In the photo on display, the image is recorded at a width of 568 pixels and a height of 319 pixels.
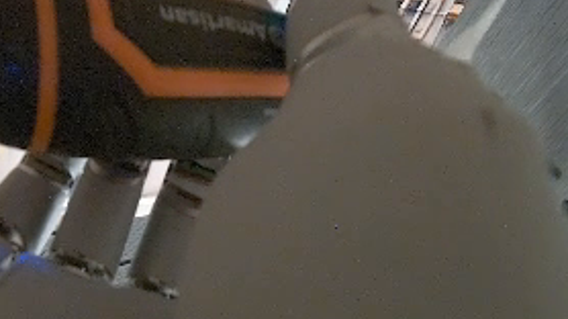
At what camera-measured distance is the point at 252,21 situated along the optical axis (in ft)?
0.37

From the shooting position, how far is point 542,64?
1812 mm

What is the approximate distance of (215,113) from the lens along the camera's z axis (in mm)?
107

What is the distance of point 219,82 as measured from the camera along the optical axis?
0.346 ft

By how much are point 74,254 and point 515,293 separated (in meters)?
0.09

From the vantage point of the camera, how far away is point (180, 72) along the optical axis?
99mm

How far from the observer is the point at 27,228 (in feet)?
0.33

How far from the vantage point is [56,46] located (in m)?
0.08

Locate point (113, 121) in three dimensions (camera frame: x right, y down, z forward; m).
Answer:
(-0.037, -0.008, 0.093)

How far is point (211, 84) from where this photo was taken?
104mm

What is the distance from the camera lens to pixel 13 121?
0.08 metres

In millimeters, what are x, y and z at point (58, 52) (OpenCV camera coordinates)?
(-45, -20, 83)

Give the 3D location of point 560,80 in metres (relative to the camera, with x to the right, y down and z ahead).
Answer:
(0.847, -0.230, 1.789)
